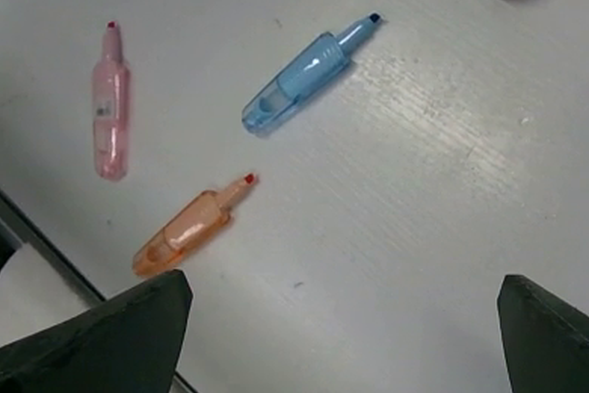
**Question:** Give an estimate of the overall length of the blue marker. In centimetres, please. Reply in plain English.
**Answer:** around 11.2 cm

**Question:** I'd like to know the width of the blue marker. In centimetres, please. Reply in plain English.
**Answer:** Maybe 2.5 cm.

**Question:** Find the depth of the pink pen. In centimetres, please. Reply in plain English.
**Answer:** It's 43.6 cm away.

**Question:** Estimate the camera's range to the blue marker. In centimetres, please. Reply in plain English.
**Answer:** Roughly 37.9 cm from the viewpoint.

